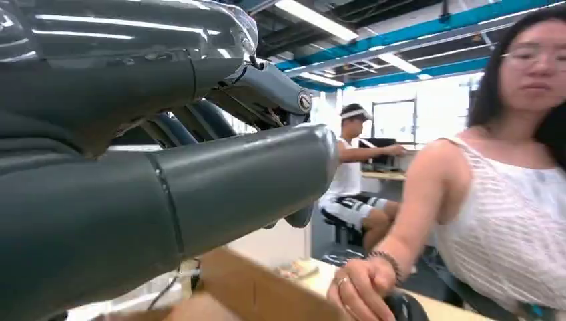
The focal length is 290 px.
For this image, determine the depth of the spot at x=491, y=172. Give it in millimeters. Answer: 546
